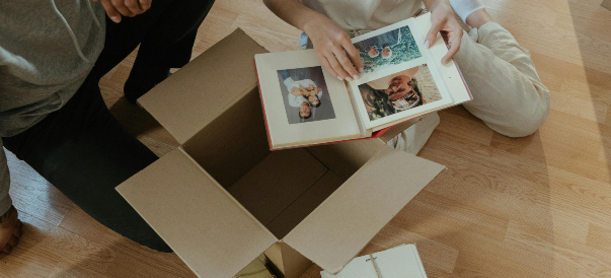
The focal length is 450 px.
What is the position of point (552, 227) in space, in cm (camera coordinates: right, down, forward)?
(61, 22, 112)

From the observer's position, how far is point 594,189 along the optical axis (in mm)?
1172

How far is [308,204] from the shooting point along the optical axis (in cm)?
102

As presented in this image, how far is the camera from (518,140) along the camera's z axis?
124 centimetres

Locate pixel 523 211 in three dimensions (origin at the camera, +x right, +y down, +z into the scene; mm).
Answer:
(546, 182, 1140)

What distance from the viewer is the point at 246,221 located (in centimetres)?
66

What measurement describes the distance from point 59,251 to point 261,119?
2.03ft

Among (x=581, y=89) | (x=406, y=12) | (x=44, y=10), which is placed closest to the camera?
(x=44, y=10)

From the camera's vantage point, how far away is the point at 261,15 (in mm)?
1464

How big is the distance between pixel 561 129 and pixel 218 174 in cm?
95

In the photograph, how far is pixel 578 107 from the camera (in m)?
1.29

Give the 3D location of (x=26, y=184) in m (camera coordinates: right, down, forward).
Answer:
(-0.72, 0.12, 1.17)

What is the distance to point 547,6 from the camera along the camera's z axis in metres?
1.49

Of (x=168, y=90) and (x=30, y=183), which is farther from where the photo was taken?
(x=30, y=183)

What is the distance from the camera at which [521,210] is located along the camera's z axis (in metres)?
1.14

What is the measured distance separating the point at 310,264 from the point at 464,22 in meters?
0.89

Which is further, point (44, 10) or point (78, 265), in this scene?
point (78, 265)

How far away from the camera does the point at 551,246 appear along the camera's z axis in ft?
3.60

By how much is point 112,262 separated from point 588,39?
151cm

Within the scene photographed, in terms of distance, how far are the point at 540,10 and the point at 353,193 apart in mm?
1163

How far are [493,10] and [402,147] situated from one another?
0.67 metres

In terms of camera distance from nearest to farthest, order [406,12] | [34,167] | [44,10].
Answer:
[44,10]
[34,167]
[406,12]

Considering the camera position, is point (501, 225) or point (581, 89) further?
point (581, 89)
